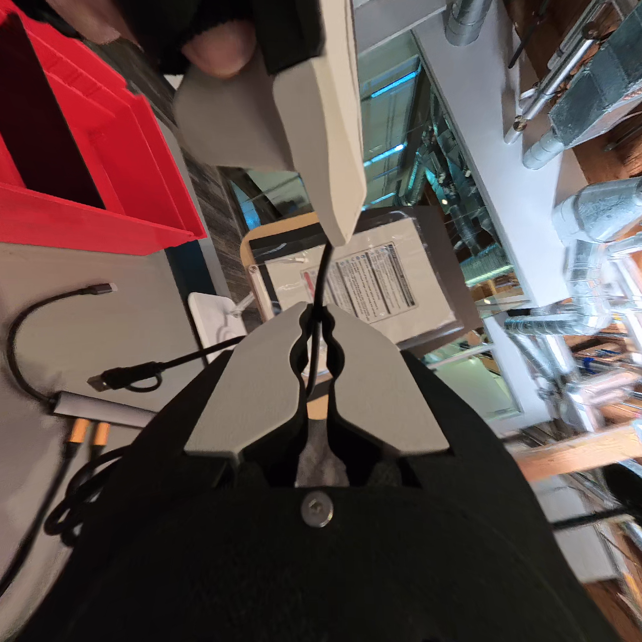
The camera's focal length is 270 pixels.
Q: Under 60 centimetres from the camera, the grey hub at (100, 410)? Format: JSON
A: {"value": true}
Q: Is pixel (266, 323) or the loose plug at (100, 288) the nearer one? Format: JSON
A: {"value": "pixel (266, 323)"}
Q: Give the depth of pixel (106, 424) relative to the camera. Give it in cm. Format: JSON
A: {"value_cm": 27.2}
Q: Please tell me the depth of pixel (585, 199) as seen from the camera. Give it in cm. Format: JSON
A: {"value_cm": 205.4}
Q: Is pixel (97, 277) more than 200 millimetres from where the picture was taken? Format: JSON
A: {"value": true}
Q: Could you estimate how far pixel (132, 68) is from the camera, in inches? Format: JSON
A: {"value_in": 83.9}
